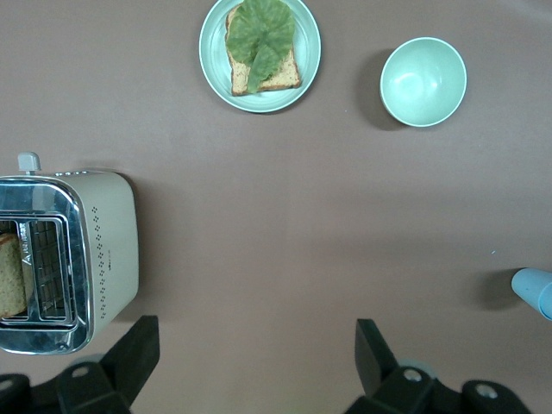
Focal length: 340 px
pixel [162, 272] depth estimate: 63.1 centimeters
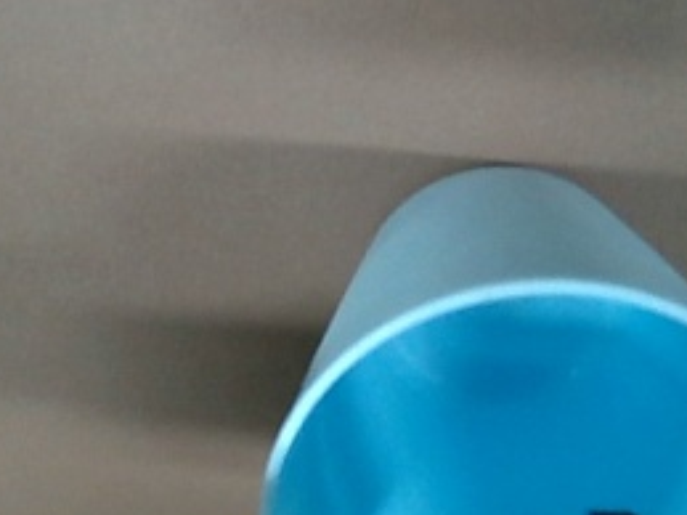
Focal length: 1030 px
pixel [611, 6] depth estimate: 19.4 centimeters
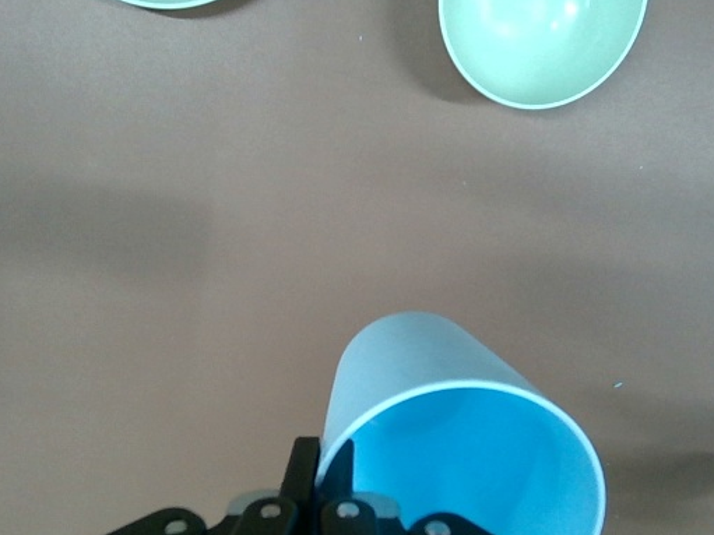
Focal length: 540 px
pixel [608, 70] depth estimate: 36.3 centimeters
